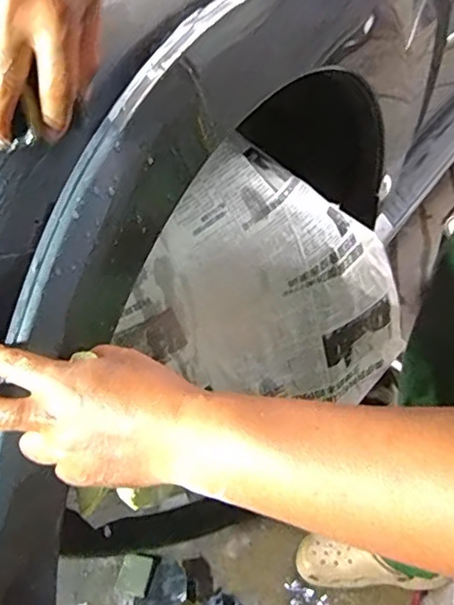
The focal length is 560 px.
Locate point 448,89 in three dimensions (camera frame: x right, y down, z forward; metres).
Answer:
(0.596, -0.572, 1.598)

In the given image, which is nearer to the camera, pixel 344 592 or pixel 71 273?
pixel 71 273

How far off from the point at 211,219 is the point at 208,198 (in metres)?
0.025

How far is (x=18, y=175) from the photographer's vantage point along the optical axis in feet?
1.367

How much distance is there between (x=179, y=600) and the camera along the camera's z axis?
1.033m

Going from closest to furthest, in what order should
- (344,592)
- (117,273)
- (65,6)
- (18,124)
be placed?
(65,6)
(18,124)
(117,273)
(344,592)

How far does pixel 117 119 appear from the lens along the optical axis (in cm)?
43.6

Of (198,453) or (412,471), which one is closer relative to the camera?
(412,471)

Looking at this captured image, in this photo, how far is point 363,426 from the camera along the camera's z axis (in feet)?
0.910

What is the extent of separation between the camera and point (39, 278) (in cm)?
40.0

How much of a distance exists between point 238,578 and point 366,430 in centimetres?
93.3

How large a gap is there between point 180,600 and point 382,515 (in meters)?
0.925

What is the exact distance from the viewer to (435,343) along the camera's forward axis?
0.703m

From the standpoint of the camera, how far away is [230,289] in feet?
2.385

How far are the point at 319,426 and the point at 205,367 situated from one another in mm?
544

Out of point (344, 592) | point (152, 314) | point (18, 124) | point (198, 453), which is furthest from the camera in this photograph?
point (344, 592)

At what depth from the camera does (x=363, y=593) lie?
3.444 ft

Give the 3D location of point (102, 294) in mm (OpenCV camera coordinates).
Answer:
(-99, -6, 446)

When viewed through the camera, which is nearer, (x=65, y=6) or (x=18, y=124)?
(x=65, y=6)

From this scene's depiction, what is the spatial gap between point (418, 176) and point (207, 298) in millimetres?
893

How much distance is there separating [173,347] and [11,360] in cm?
40.5

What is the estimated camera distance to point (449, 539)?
0.780ft

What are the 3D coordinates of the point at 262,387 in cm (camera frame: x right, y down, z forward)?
(5.5, 13.4, 87.2)
